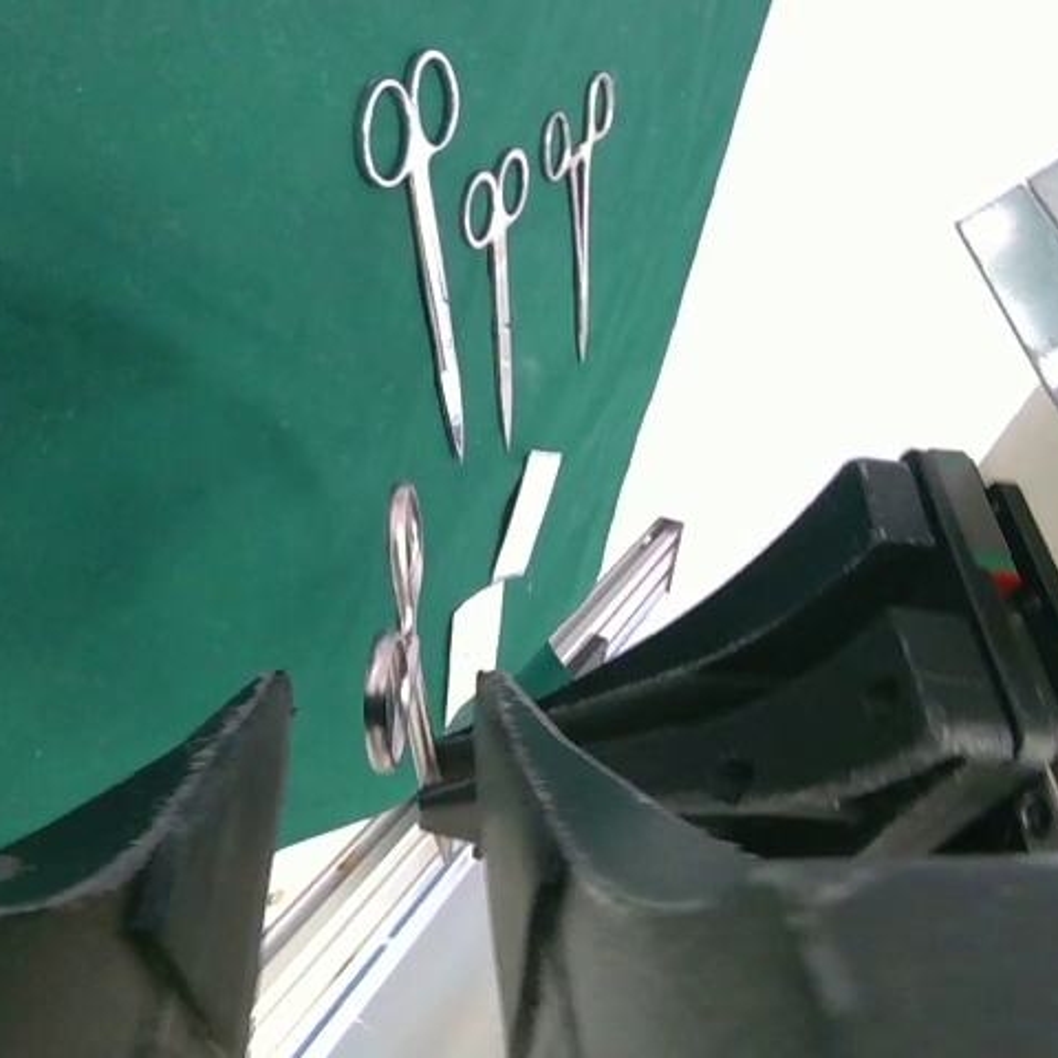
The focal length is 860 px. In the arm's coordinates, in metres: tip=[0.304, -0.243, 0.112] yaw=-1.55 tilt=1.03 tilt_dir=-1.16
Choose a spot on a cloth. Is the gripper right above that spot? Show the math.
Cloth: at (76, 406)
Where the gripper would land: (21, 524)
Offset right in the picture ≈ 0.019 m
Offset up in the picture ≈ 0.023 m
Picture right, in the arm's axes = (cos(yaw), sin(yaw)) = (cos(-1.55), sin(-1.55)) = (0.021, -1.000)
Picture up, in the arm's axes = (-sin(yaw), cos(yaw)) = (1.000, 0.021)
Move = offset right × picture right + offset up × picture up = 0.019 × (0.021, -1.000) + 0.023 × (1.000, 0.021) = (0.023, -0.019) m
Target = tip + move = (0.304, -0.243) + (0.023, -0.019) = (0.327, -0.262) m
Distance to move = √(0.023² + (-0.019)²) = 0.030 m
Lined up (within 0.02 m)? 0.030 ≥ 0.02, so no
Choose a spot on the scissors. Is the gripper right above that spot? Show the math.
Scissors: at (413, 170)
Where the gripper would land: (21, 524)
Offset right in the picture ≈ 0.161 m
Offset up in the picture ≈ 0.062 m
Picture right, in the arm's axes = (cos(yaw), sin(yaw)) = (cos(-1.55), sin(-1.55)) = (0.021, -1.000)
Picture up, in the arm's axes = (-sin(yaw), cos(yaw)) = (1.000, 0.021)
Move = offset right × picture right + offset up × picture up = 0.161 × (0.021, -1.000) + 0.062 × (1.000, 0.021) = (0.065, -0.160) m
Target = tip + move = (0.304, -0.243) + (0.065, -0.160) = (0.369, -0.403) m
Distance to move = √(0.065² + (-0.160)²) = 0.173 m
Lined up (within 0.02 m)? 0.173 ≥ 0.02, so no
